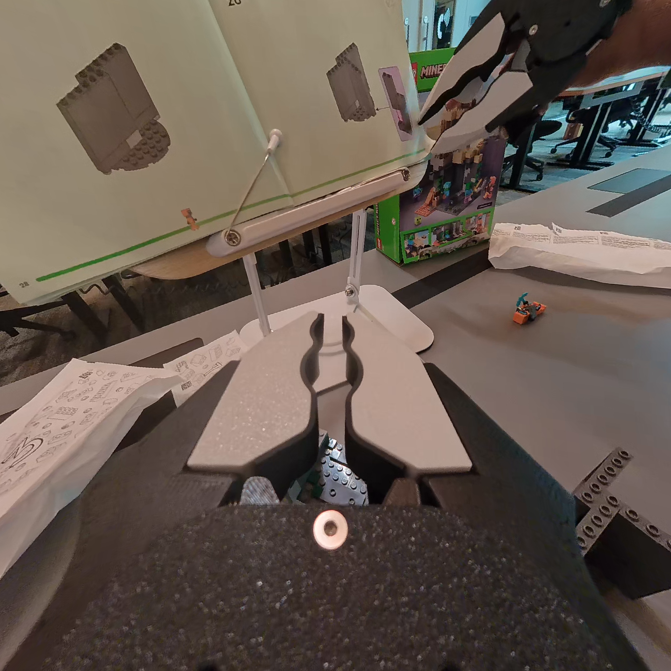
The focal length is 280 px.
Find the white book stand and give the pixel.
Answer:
(396, 317)

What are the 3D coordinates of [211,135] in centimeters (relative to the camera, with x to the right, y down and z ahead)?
(-8.4, -13.5, 19.0)

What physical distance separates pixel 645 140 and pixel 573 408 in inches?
211.68

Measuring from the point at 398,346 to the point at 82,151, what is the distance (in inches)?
8.25

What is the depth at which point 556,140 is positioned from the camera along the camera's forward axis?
4028 millimetres

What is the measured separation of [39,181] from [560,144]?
5.19 meters

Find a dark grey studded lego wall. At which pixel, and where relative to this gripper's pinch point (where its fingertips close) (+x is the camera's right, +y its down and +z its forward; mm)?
(609, 508), offset (144, 100, 3)

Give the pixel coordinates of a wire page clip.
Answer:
(254, 181)

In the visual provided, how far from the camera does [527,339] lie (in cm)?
32.7

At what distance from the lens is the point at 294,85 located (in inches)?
8.79

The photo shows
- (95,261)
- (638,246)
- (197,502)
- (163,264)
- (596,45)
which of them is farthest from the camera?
(638,246)

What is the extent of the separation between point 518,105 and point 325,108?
0.17 metres

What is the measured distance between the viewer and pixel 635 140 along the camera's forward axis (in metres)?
3.48

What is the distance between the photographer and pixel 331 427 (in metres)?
0.27

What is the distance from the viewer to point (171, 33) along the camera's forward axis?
174mm

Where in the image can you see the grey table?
(544,362)

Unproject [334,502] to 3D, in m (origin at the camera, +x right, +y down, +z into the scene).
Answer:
(0.000, 0.127, 0.214)

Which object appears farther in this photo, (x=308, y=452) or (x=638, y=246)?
(x=638, y=246)

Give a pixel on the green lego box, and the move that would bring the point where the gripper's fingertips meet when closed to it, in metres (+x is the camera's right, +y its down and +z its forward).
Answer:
(446, 217), offset (0.186, -0.186, 0.325)

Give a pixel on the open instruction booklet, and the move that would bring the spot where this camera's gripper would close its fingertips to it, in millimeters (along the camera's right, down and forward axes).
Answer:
(181,108), offset (-97, -136, 36)

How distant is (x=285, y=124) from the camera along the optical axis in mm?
223

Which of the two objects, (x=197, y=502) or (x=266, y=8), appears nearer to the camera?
(x=197, y=502)

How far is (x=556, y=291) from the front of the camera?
0.39m
